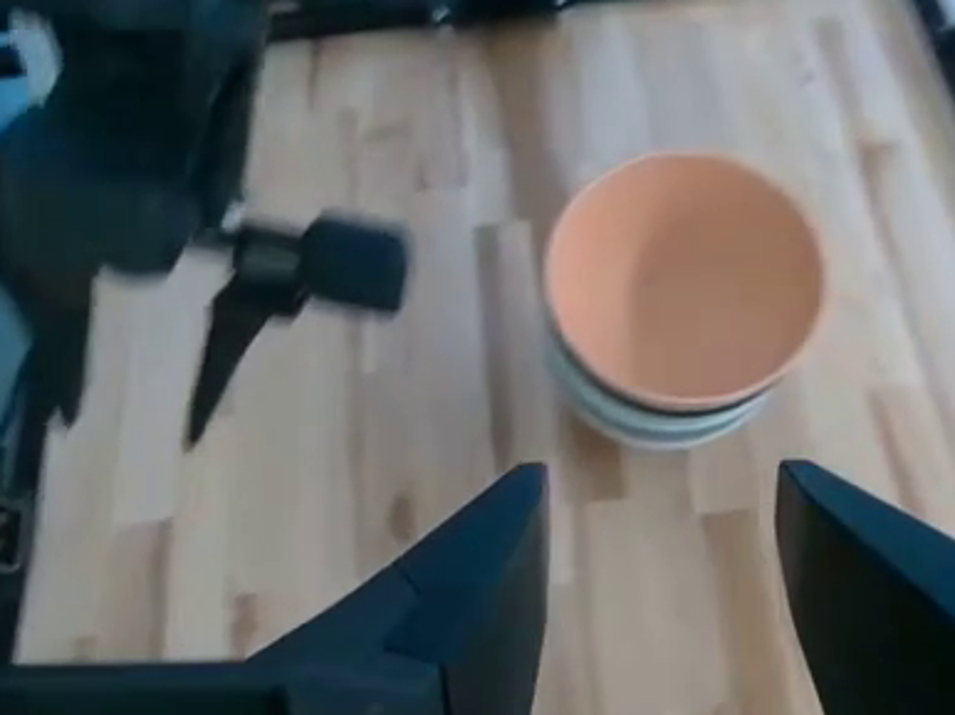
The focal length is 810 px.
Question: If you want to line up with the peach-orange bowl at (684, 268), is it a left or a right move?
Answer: The answer is right.

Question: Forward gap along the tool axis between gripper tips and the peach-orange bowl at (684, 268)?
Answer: Looks like 14.5 inches.

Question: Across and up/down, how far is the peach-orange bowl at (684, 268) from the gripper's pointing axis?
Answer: It's 1.6 inches right and 2.5 inches down in the gripper's frame.

